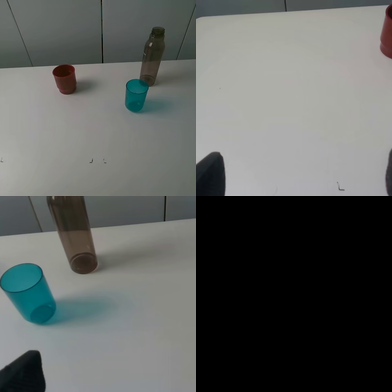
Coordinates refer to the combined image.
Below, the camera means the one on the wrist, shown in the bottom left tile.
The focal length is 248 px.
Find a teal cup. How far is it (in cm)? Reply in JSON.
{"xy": [28, 293], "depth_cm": 39.5}
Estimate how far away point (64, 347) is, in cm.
41.9
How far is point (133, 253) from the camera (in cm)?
56.8
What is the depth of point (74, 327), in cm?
44.5
